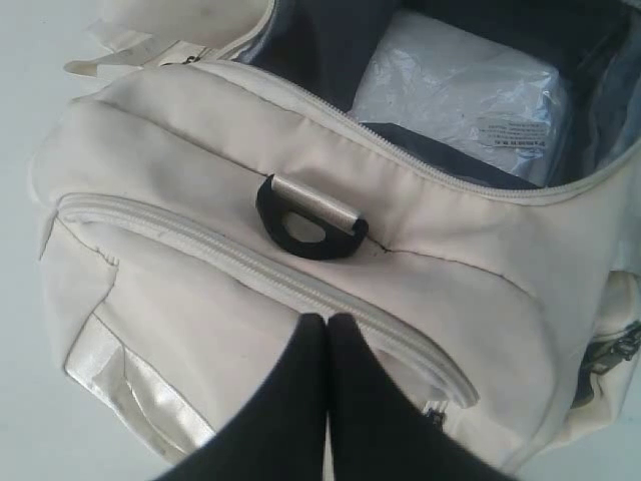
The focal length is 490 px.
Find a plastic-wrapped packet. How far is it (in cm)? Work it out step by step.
Position in the image: (466, 90)
Edge pixels: (370, 61), (562, 129)
Size in pixels = sqrt((562 - 370)^2 + (129 - 61)^2) = 204 px
Real size: about 16.9 cm
Distance from the camera = focal length * real size / size in pixels = 490 * 16.9 / 204 = 40.6 cm
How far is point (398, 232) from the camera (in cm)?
21.0
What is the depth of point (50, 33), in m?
0.464
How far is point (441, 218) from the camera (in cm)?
20.8
